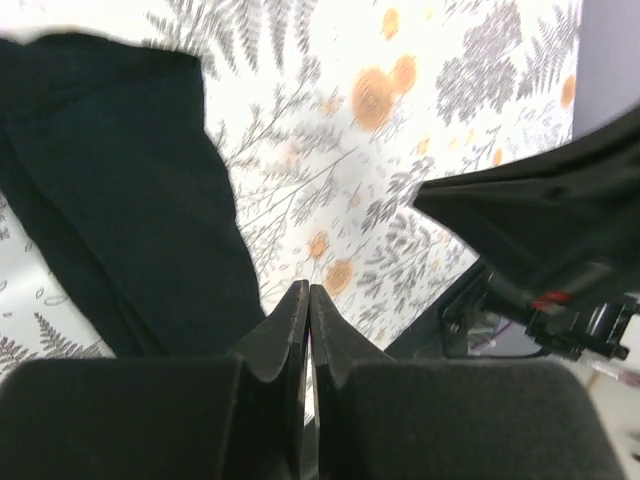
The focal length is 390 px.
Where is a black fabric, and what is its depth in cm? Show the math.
Location: (114, 179)
Edges: (21, 220), (224, 166)
Apparent size = sqrt((224 - 21)**2 + (220 - 166)**2) = 210 px
True size ~ 10.1 cm
Depth = focal length * true size / apparent size = 390 * 10.1 / 210 = 18.8 cm
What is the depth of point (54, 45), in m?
0.166
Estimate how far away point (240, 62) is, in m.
0.225
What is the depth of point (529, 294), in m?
0.210
